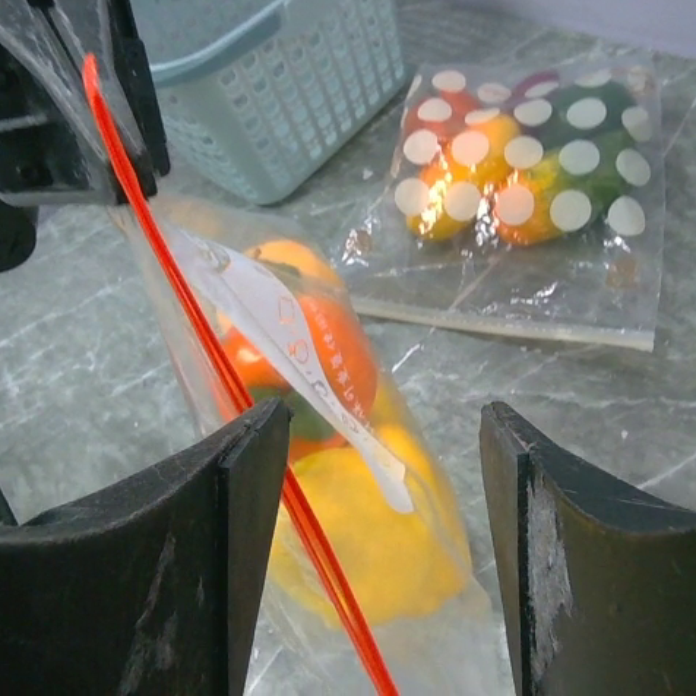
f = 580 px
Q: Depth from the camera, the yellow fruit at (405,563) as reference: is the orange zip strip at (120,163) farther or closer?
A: closer
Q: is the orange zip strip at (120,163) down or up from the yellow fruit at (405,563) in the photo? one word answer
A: up
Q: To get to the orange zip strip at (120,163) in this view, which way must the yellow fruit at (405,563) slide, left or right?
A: left
